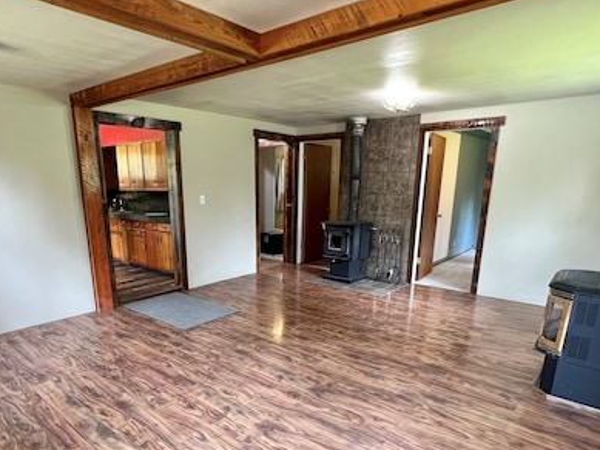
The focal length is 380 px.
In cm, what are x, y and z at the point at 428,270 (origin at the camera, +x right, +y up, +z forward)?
(190, -76, 603)

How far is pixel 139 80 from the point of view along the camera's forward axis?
3119 millimetres

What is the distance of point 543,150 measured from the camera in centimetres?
462

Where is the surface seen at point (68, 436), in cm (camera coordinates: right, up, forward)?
(-133, -121, 190)

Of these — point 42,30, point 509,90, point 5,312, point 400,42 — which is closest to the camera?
point 42,30

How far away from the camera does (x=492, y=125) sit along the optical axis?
4.86 meters

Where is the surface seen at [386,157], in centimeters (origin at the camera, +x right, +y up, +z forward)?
(114, 86, 566)

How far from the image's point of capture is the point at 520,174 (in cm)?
475

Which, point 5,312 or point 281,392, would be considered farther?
point 5,312

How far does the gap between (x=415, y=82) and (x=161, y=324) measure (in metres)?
3.26

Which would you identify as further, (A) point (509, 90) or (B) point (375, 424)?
(A) point (509, 90)

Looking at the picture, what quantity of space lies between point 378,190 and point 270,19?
3.77 meters

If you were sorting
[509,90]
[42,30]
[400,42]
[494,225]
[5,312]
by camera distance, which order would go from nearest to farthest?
[42,30], [400,42], [5,312], [509,90], [494,225]

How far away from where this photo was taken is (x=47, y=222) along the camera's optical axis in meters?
3.65

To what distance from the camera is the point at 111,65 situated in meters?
2.91

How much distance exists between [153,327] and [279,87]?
2.59 metres

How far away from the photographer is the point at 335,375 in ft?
9.12

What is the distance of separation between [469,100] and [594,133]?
1230 millimetres

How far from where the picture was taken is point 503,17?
7.39ft

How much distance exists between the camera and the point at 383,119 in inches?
222

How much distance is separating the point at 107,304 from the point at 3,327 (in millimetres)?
1000

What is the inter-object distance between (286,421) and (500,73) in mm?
3107

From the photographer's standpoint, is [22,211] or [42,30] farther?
[22,211]
